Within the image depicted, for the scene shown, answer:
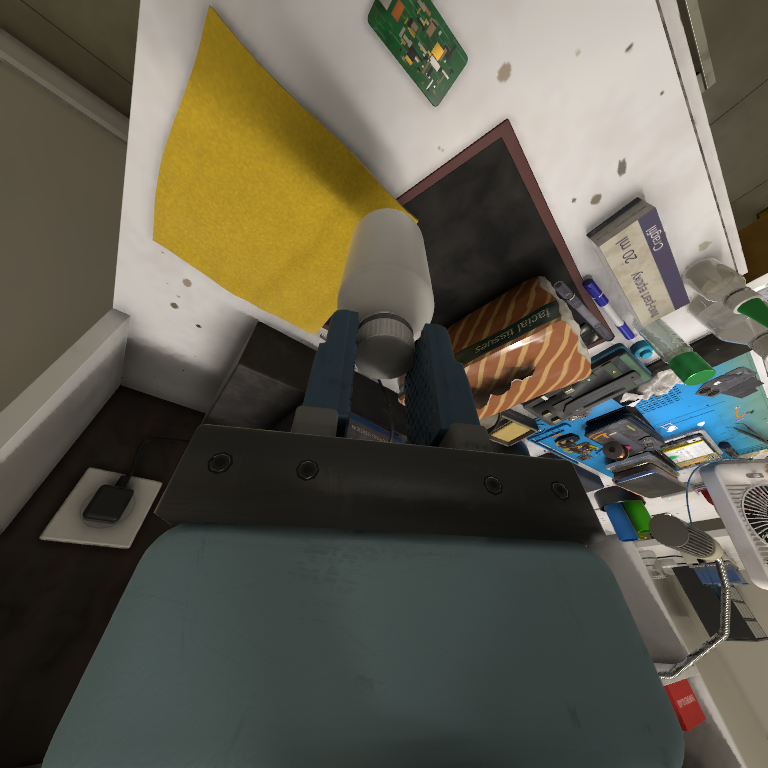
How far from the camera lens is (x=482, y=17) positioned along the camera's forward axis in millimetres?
172

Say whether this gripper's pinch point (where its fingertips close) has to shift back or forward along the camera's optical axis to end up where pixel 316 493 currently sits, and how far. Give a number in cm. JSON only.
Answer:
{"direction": "back", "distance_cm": 7.2}

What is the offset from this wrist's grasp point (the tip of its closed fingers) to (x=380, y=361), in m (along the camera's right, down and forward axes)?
(-0.002, 0.006, -0.004)

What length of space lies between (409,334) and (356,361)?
0.087 feet

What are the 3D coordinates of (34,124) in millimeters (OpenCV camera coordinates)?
(-737, -548, 595)

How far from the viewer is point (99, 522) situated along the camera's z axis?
34.2 cm

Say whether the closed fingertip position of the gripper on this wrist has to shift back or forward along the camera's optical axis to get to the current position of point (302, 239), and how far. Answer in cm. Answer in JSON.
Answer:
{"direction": "forward", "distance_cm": 13.8}

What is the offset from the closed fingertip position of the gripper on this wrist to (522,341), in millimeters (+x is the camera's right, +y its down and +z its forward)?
(130, -24, 134)

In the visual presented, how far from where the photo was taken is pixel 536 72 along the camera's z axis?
189mm

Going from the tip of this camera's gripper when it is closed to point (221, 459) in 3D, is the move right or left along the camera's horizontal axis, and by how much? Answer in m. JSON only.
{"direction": "left", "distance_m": 0.034}

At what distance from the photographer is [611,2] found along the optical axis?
16.8 centimetres

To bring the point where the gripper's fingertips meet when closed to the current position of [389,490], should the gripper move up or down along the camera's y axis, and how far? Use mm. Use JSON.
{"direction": "down", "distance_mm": 39}

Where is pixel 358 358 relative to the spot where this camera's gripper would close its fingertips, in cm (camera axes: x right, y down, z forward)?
(-1.1, 0.4, -0.5)

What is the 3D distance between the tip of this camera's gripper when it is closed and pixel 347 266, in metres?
0.05

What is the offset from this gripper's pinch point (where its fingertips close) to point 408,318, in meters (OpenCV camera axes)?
(0.012, -0.016, 0.005)

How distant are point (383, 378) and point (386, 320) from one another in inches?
1.10

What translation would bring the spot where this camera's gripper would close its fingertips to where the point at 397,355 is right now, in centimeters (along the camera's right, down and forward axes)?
(0.6, 0.3, -0.7)

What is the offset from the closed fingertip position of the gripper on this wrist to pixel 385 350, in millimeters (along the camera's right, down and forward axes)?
(1, 1, -9)

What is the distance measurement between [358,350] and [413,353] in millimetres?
24

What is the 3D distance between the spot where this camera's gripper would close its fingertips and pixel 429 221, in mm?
187
